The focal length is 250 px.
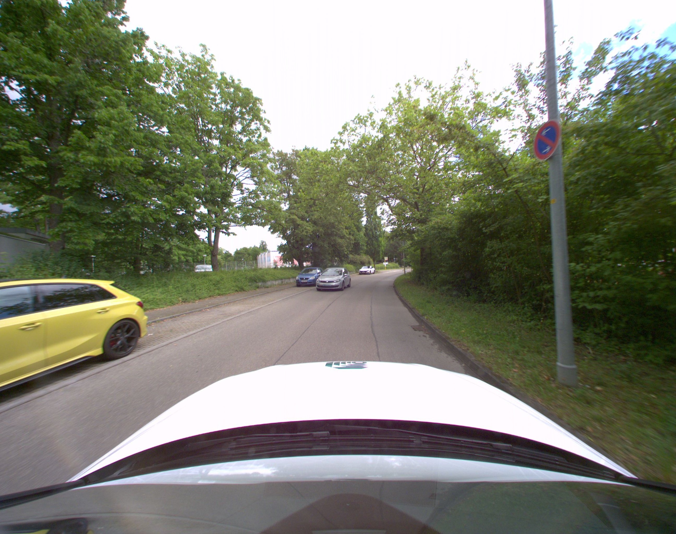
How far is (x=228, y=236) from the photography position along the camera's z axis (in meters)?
15.1

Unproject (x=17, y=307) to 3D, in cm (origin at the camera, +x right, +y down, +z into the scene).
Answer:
(-519, 66, 404)

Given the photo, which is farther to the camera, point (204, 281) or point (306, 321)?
point (204, 281)

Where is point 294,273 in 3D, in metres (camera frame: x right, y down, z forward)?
(-4.63, 0.76, 24.44)

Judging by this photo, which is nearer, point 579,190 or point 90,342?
point 90,342

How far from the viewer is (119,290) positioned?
4580mm

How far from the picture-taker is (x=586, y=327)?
4.62 m

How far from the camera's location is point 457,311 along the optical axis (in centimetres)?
724

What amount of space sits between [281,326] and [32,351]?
4223 mm

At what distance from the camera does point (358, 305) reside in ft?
32.7

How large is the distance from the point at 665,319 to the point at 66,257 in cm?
1570

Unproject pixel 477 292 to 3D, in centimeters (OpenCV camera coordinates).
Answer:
(529, 105, 995)

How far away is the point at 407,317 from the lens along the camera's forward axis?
7.60m

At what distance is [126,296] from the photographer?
4.67 meters

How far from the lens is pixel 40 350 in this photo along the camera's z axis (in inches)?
126

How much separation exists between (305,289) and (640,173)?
14.9 m

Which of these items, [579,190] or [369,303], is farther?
[369,303]

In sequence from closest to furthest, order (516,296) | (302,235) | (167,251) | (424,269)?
(516,296) < (424,269) < (167,251) < (302,235)

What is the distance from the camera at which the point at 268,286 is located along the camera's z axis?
18363mm

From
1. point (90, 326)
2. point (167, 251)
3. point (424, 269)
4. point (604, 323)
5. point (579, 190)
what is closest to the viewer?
point (90, 326)

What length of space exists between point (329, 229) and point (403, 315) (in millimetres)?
20876

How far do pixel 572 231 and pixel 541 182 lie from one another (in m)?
1.20

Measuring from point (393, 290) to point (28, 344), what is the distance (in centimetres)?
1458
